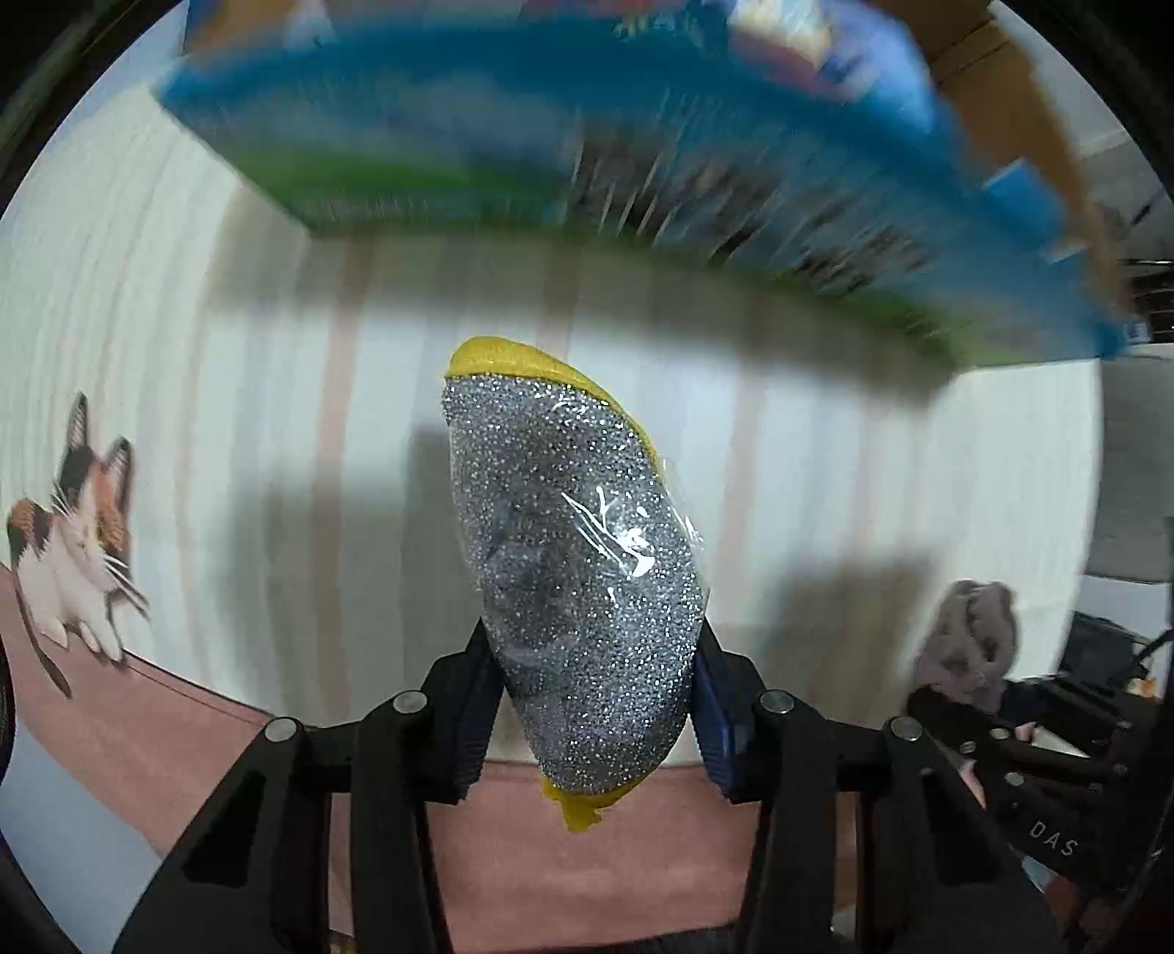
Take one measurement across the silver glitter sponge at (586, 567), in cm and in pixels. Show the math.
True span ≈ 5.2 cm
Endpoints: (480, 597), (692, 539)
Span in pixels = sqrt((692 - 480)^2 + (597 - 539)^2) = 220 px
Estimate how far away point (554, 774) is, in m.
0.101
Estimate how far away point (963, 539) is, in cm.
21.6
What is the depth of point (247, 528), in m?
0.173
